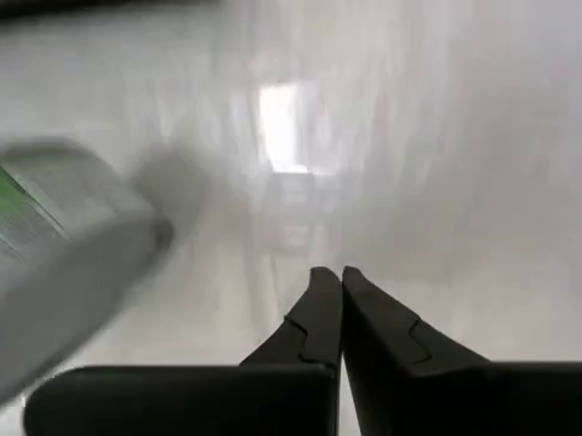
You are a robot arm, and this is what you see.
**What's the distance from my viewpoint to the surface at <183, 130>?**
The surface at <183, 130> sits about 0.151 metres away.

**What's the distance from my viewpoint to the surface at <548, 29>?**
The surface at <548, 29> sits about 0.121 metres away.

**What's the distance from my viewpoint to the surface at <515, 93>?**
The surface at <515, 93> sits about 0.127 metres away.

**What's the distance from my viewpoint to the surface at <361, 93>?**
The surface at <361, 93> sits about 0.137 metres away.

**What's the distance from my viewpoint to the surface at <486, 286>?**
The surface at <486, 286> sits about 0.142 metres away.

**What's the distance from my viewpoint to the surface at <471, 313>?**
The surface at <471, 313> sits about 0.145 metres away.

